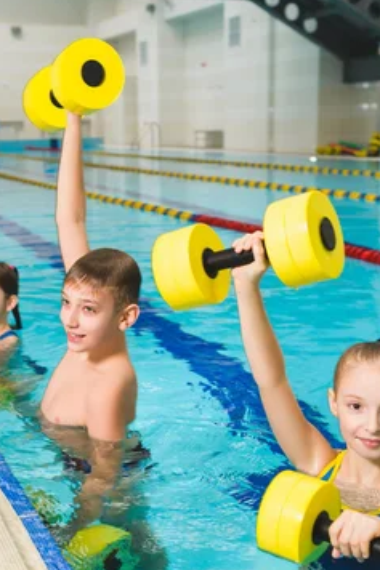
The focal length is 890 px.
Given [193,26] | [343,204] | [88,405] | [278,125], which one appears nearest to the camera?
[88,405]

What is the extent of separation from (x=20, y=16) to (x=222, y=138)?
10.1m

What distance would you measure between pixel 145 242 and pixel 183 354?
3.84 m

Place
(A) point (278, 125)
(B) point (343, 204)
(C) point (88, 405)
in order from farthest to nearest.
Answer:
(A) point (278, 125)
(B) point (343, 204)
(C) point (88, 405)

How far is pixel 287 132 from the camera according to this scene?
23645mm

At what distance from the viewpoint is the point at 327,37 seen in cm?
2078

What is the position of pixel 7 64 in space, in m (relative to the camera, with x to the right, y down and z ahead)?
(-6.72, -8.11, 33.33)

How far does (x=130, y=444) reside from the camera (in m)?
3.23

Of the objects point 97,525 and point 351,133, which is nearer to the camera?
point 97,525

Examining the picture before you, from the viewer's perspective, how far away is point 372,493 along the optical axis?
228 cm

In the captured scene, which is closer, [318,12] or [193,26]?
[318,12]

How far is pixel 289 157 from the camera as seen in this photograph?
2164cm

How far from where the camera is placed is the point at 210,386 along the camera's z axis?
4.34 m

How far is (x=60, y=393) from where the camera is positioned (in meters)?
3.21

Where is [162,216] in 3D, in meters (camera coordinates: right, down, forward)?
(-0.32, -0.80, 10.55)

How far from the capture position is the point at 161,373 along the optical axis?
15.1 feet

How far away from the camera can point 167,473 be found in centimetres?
321

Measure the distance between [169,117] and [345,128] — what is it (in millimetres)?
10409

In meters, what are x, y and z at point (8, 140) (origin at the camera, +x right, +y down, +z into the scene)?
(-6.68, -5.34, 33.29)

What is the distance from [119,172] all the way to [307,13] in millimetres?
5655

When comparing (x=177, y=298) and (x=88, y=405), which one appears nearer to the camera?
(x=177, y=298)

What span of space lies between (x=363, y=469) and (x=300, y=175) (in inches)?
556

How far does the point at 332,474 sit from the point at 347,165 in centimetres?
1616
